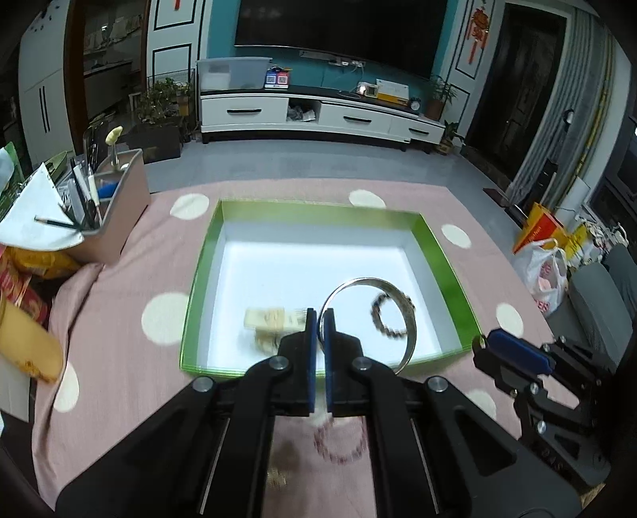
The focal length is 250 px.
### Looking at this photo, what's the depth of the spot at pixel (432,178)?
Roughly 67.0 inches

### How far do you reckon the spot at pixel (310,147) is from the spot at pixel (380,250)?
Roughly 59.0 inches

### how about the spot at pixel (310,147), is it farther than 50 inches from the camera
Yep

